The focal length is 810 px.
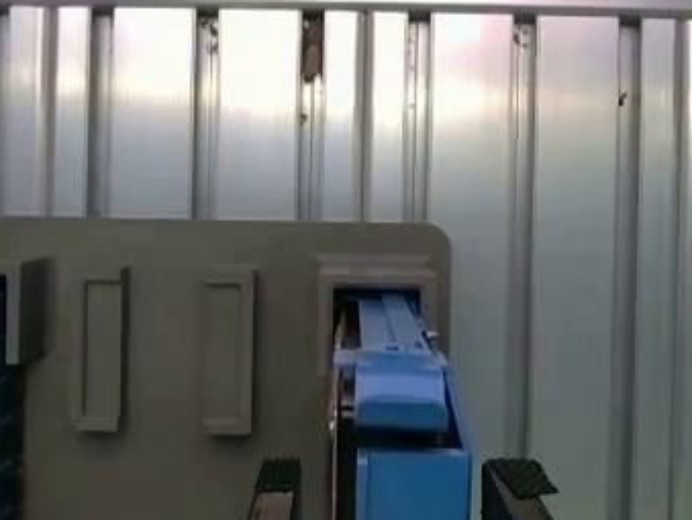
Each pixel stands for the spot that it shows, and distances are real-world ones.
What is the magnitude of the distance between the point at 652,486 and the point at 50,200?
25.3 cm

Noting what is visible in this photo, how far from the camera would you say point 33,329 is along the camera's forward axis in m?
0.289

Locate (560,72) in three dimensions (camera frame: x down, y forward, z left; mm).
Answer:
(-71, 302, -81)

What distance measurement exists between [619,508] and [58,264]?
230mm

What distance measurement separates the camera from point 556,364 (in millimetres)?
312

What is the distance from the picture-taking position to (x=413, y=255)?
30.0 cm

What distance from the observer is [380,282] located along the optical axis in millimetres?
263

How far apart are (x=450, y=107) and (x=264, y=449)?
0.474 ft

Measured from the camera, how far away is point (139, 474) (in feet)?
1.002

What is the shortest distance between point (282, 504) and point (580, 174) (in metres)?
0.208

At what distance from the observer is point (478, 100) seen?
0.992ft

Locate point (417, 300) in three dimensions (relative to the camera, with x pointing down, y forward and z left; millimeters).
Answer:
(13, 269, -23)

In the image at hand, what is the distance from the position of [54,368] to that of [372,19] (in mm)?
176

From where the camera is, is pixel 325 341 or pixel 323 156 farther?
pixel 323 156

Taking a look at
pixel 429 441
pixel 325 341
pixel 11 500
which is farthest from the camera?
pixel 11 500

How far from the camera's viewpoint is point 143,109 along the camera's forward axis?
0.993ft

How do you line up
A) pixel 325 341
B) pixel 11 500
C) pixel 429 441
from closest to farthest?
1. pixel 429 441
2. pixel 325 341
3. pixel 11 500

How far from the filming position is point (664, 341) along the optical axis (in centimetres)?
31.1

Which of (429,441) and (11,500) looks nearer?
(429,441)

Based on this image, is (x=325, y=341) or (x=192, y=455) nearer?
(x=325, y=341)

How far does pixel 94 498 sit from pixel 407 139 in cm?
17.6

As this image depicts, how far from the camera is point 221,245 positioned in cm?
29.7

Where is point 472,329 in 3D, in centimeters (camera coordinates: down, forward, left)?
(2.6, 31.0, -4.8)
